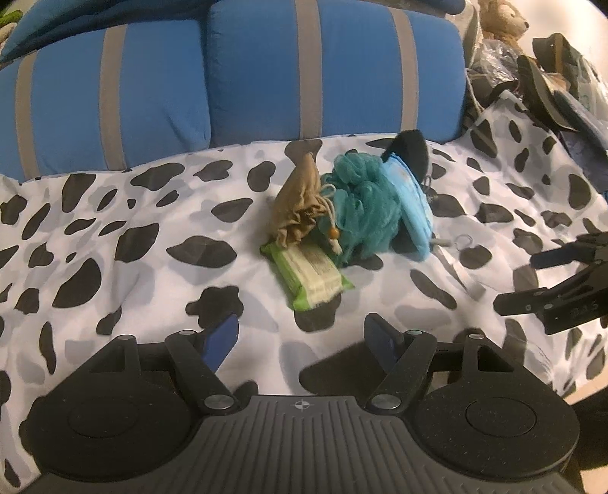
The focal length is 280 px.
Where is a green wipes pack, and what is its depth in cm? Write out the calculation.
Location: (310, 276)
Endpoints: (281, 281), (328, 256)
Size in pixels = sqrt((328 - 281)^2 + (281 - 256)^2) = 53 px
Physical size ≈ 5.8 cm
Distance = focal length * physical size / size in pixels = 280 * 5.8 / 53 = 30.6 cm
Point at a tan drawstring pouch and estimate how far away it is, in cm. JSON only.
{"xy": [300, 203], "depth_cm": 28.0}
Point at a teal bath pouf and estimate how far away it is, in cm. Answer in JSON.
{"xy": [363, 207], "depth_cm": 27.4}
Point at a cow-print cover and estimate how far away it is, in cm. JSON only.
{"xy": [125, 243], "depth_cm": 31.8}
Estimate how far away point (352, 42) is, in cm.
43.6
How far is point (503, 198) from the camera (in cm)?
43.9
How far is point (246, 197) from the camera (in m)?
0.411
